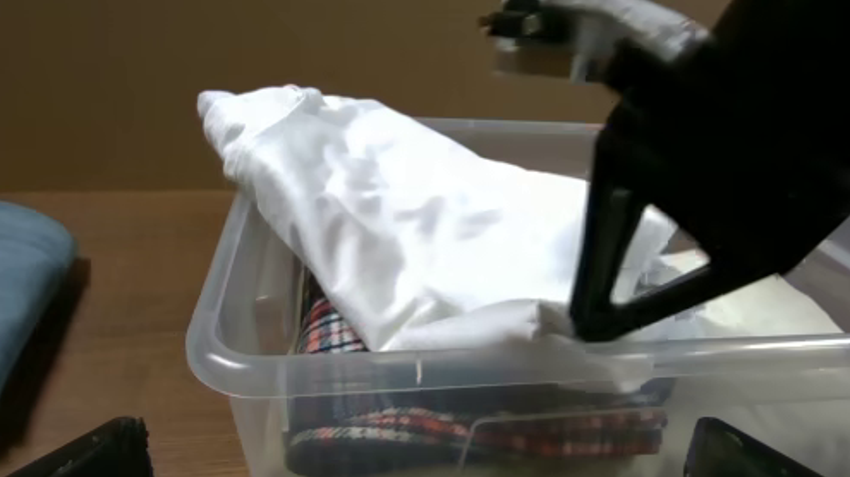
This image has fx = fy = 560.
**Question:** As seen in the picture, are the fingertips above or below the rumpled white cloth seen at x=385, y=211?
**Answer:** below

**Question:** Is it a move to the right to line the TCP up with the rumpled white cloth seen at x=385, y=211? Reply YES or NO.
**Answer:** NO

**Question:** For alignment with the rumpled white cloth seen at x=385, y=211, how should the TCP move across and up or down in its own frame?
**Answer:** 0.018 m to the left; 0.033 m down

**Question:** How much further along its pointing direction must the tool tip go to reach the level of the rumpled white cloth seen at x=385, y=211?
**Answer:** 0.184 m

